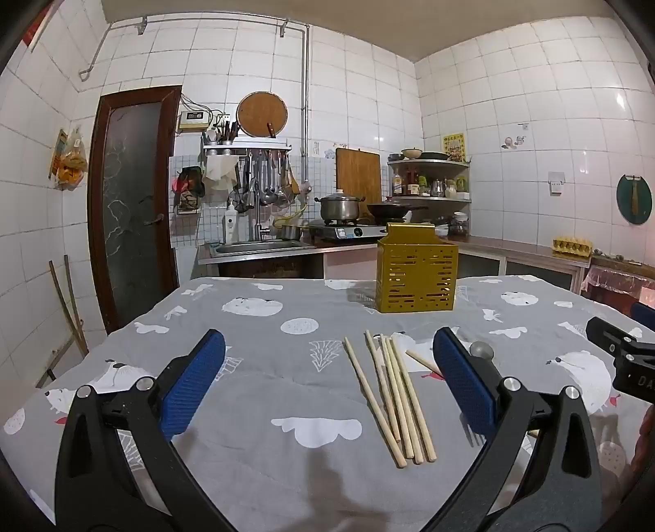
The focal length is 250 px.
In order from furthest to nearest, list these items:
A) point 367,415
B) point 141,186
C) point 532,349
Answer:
1. point 141,186
2. point 532,349
3. point 367,415

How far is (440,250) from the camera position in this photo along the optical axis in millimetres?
441

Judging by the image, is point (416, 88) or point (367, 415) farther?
point (416, 88)

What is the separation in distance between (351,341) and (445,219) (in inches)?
83.50

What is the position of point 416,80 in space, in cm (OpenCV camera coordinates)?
(99.1, -202.0, 217.0)

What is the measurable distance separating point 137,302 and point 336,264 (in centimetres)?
137.1

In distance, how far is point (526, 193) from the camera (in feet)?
4.829

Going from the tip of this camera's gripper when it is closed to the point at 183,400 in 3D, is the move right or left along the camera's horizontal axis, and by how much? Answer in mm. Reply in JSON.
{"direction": "left", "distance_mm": 50}

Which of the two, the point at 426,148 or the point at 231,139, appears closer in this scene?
the point at 231,139

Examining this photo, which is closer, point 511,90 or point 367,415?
point 367,415

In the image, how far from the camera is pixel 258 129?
1533 millimetres

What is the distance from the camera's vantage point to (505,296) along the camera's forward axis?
49.0cm

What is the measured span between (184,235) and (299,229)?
0.772m

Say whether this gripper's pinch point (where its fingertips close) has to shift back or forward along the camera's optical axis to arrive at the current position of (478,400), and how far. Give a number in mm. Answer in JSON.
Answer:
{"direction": "back", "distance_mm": 68}

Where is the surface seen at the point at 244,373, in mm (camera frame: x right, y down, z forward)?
(-98, 134, 268)

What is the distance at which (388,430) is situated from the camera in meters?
0.178

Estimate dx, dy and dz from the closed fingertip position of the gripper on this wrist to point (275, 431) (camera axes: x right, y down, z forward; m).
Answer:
(-0.046, 0.116, 0.052)

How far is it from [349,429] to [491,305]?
1.392ft

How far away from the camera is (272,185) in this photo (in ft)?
5.332

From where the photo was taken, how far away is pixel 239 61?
1361 mm

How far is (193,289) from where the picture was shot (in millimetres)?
554

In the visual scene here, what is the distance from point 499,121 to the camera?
4.996 ft

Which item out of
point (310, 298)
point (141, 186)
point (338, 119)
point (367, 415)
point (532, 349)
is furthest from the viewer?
point (338, 119)

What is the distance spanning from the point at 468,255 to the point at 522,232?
2.102ft

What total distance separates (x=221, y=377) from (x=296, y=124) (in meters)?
1.825

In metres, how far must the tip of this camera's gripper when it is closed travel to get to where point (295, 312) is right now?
0.343

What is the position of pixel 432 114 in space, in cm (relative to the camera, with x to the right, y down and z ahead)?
(108.1, -150.8, 214.0)
